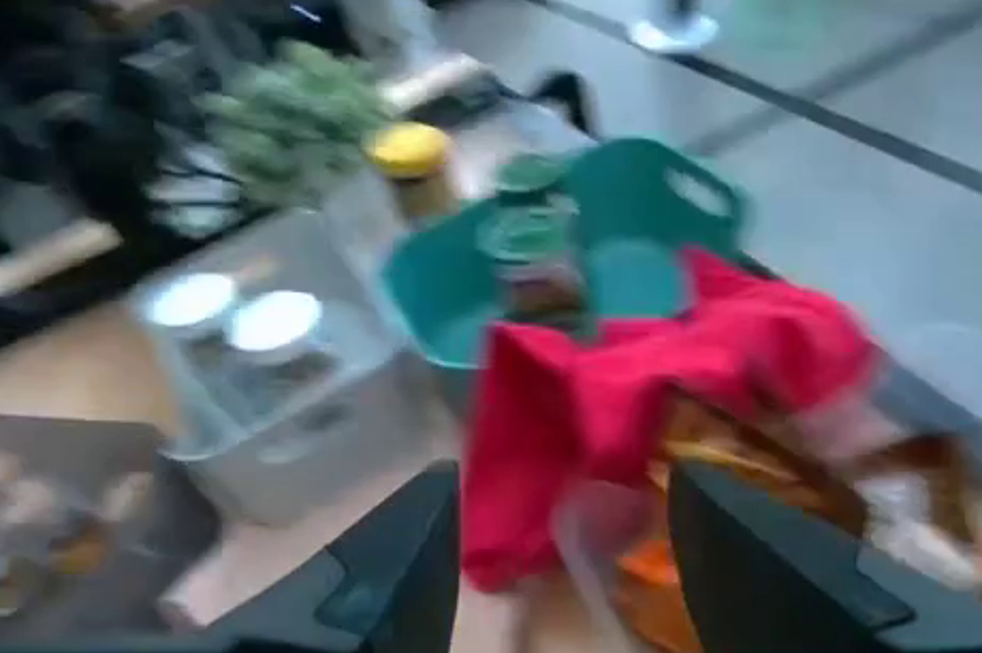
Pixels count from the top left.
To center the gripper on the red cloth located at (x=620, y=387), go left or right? right
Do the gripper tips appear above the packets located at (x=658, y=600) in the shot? yes
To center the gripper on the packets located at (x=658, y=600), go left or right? right
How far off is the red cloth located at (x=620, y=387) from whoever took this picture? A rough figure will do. approx. 12 inches
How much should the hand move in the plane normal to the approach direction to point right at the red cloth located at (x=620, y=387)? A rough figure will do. 2 inches to the right and 2 inches down
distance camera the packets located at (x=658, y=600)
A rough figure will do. approx. 12 inches
